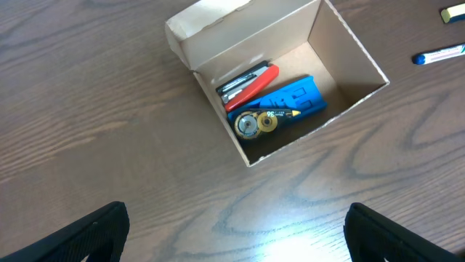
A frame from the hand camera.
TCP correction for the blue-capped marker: right by 0.288 m, then up by 0.016 m
